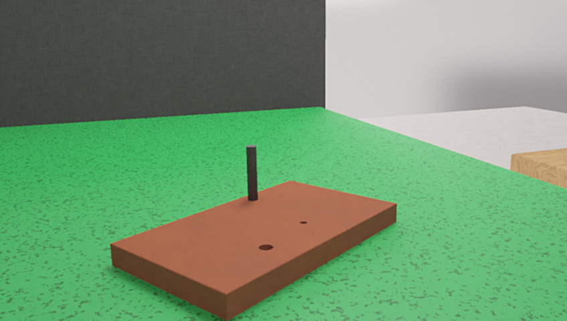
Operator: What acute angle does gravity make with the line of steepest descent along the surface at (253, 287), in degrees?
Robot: 0
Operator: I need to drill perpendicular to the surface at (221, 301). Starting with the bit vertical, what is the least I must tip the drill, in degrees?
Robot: 90
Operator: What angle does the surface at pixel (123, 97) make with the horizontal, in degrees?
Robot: 90
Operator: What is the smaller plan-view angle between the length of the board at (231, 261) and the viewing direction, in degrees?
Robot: 40
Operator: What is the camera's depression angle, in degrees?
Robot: 14
